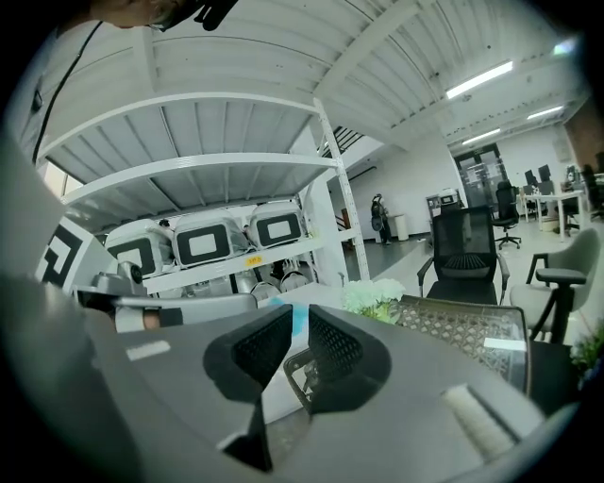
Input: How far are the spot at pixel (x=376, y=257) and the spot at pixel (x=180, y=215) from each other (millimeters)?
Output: ~3124 mm
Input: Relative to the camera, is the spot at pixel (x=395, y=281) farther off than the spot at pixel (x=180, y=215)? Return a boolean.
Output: false
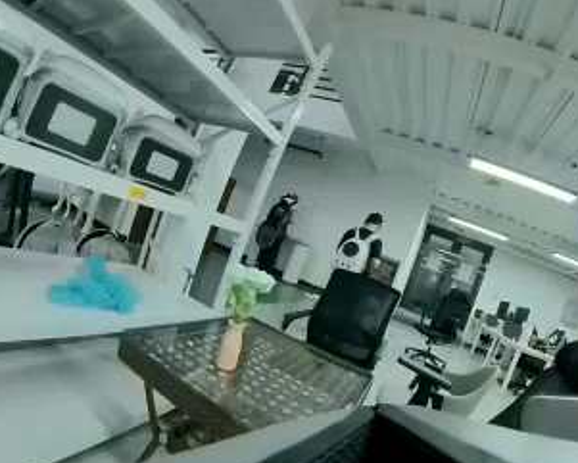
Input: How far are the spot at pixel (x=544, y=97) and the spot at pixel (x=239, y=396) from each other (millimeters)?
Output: ~2924 mm
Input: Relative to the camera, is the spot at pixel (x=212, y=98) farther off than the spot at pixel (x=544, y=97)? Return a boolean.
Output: false
